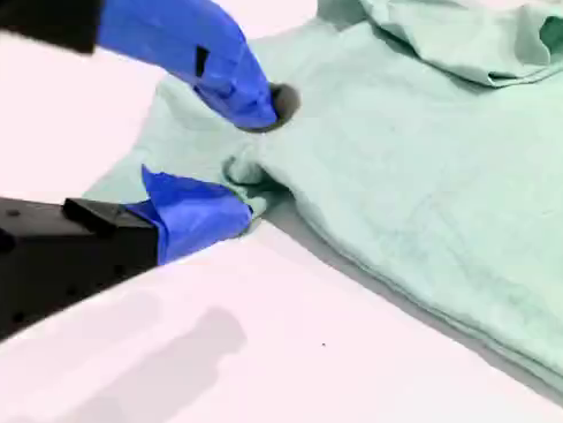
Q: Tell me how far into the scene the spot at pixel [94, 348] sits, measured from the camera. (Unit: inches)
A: The z-distance from the camera to the spot at pixel [94, 348] is 5.9 inches.
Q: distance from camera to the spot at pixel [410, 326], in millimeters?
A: The estimated depth of the spot at pixel [410, 326] from the camera is 147 millimeters.
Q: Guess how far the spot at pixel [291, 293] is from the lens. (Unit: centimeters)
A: From the lens, the spot at pixel [291, 293] is about 16.1 centimeters away.
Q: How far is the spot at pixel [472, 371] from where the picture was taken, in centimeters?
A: The depth of the spot at pixel [472, 371] is 13.3 centimeters.
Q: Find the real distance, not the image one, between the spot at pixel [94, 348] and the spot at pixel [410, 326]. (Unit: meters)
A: The distance of the spot at pixel [94, 348] from the spot at pixel [410, 326] is about 0.094 meters.
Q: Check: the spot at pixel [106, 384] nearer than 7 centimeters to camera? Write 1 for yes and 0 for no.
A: 0
